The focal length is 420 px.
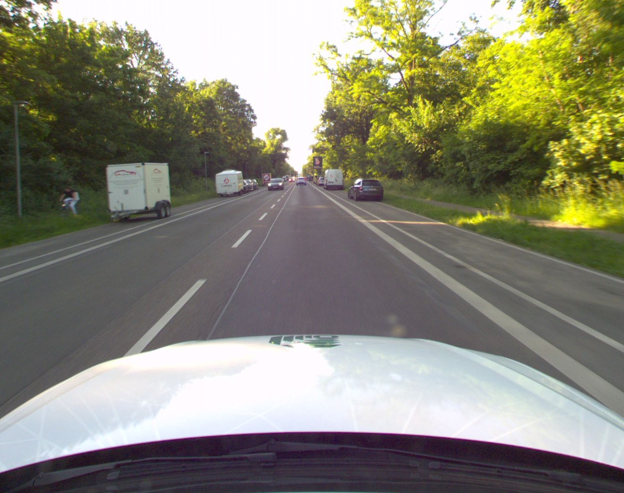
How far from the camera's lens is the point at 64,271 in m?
7.55

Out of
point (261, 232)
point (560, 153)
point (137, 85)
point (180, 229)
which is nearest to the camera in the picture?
point (261, 232)

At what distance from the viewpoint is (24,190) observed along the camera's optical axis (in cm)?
1996

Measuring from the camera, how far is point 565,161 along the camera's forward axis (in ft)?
52.3

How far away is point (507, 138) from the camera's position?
2102 cm

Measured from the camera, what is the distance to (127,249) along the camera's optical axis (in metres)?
9.65

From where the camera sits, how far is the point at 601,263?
7.44 m

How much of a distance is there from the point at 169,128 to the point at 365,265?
3469 cm

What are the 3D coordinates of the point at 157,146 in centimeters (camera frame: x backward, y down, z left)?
(-3678, -879, 1394)

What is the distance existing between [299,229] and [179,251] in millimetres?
3842

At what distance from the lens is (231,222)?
1478cm

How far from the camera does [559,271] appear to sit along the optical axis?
697 cm

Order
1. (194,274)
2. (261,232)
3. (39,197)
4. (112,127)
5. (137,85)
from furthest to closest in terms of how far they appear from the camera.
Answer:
(137,85), (112,127), (39,197), (261,232), (194,274)

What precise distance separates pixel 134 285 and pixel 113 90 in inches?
1296

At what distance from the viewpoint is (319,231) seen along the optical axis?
11682 mm

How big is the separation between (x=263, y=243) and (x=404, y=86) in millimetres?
38668

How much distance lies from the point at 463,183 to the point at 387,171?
23.8 meters

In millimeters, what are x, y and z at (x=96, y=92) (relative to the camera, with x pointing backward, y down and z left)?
(-29745, -11276, 16148)

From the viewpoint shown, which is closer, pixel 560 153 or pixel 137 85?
pixel 560 153

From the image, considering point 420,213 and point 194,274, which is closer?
point 194,274

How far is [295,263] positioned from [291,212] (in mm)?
10671

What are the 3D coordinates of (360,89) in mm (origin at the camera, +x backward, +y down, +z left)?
(-36011, -13653, -4290)

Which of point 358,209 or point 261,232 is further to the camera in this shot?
point 358,209
